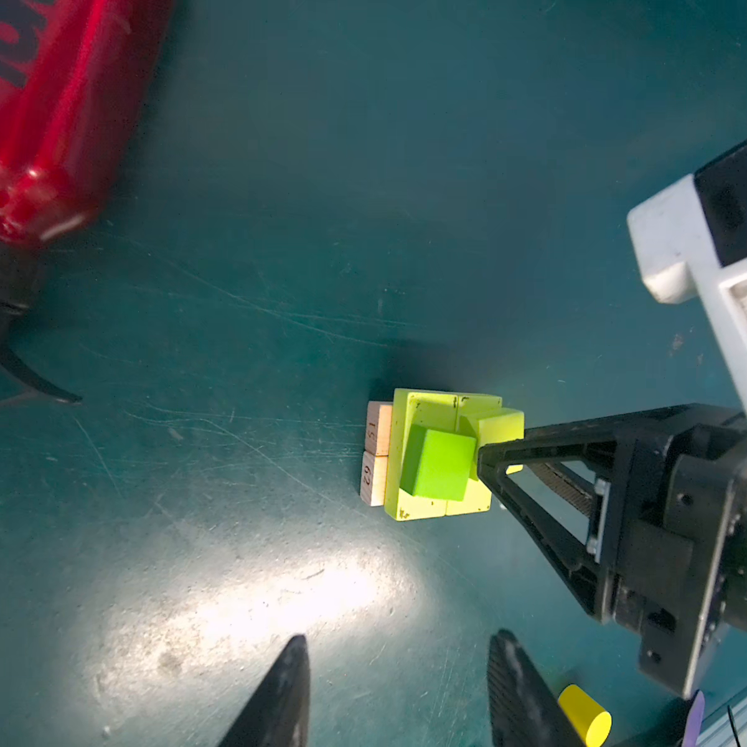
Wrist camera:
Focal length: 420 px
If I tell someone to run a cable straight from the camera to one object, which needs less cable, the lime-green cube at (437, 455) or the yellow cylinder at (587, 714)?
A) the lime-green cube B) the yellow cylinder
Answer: A)
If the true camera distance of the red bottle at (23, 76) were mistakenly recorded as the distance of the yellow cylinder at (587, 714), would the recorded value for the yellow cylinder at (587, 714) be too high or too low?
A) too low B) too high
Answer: A)
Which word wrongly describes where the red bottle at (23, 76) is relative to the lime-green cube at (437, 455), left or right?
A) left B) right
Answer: B)
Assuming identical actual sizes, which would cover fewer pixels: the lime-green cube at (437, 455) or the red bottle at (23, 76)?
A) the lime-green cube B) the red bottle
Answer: A)
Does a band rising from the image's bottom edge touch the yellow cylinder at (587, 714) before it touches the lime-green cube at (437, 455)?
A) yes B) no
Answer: A)
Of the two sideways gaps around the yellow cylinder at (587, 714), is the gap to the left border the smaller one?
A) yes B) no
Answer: B)
